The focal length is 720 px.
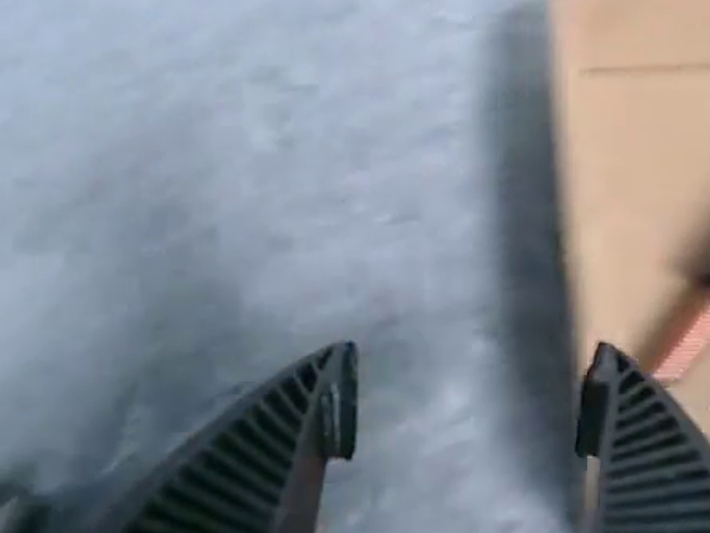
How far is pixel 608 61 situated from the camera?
22.3 centimetres

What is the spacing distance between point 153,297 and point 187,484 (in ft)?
0.456

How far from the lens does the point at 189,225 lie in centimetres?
23.3

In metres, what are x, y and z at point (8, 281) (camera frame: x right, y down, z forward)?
(-0.107, 0.004, 0.235)

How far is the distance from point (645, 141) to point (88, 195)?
18.0 centimetres

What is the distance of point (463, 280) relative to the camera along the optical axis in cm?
20.9

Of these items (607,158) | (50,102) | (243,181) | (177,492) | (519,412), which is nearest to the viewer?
(177,492)

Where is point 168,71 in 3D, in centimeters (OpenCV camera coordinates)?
(-6.7, -7.0, 26.1)

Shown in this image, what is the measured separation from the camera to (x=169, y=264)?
228mm

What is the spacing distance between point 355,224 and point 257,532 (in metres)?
0.142

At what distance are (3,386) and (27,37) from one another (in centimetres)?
13.6

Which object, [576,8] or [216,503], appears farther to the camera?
[576,8]

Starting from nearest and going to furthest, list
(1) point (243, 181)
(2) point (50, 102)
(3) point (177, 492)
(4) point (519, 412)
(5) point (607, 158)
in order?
(3) point (177, 492)
(4) point (519, 412)
(5) point (607, 158)
(1) point (243, 181)
(2) point (50, 102)

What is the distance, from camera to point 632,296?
0.197 m

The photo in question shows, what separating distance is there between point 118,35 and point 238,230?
100 mm

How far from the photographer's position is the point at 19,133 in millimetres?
260

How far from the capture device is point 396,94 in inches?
9.46

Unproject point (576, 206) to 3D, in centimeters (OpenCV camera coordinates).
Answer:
(5.3, -1.4, 17.0)

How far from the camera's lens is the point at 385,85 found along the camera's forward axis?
0.243m

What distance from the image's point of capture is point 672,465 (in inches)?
3.53

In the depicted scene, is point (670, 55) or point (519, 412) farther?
point (670, 55)

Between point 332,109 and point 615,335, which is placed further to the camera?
point 332,109

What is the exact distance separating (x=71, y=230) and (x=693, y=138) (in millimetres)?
198
